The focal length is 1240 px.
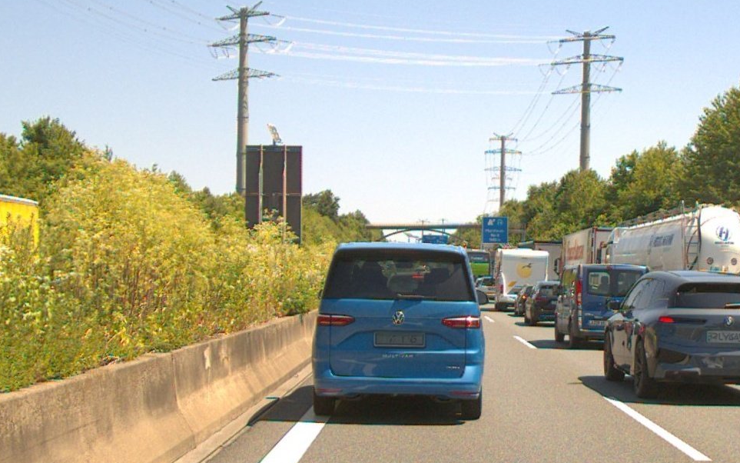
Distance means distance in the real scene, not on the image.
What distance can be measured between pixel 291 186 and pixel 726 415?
50.4 feet

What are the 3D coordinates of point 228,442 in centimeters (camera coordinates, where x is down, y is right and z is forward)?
(195, -137, 1213)

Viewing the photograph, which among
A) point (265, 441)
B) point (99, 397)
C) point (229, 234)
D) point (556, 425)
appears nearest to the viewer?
point (99, 397)

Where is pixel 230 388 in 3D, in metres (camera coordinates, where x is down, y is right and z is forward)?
(1.70, -1.58, 14.27)

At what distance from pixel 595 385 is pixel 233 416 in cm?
661

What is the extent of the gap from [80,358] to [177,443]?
6.66 ft

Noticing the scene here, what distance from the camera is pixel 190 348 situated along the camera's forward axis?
41.0ft

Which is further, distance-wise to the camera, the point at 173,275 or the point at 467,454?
the point at 173,275

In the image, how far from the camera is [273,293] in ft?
68.6

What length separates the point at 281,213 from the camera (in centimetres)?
2803

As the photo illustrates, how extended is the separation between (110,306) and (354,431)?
129 inches

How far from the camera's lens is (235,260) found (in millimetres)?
17573

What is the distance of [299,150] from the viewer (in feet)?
92.1

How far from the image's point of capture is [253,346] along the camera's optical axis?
16.6 m

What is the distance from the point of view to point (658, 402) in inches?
619

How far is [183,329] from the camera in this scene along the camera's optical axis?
40.3 feet

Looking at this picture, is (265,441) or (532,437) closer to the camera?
(265,441)

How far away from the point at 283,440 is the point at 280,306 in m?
9.76

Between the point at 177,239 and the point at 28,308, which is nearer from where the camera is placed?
the point at 28,308

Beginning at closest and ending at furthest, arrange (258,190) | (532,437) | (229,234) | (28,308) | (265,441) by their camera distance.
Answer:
(28,308) → (265,441) → (532,437) → (229,234) → (258,190)

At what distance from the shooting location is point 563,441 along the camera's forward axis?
38.6 feet

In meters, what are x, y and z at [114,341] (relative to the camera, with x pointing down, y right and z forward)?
(0.86, -2.07, 10.32)

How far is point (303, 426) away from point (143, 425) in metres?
2.87
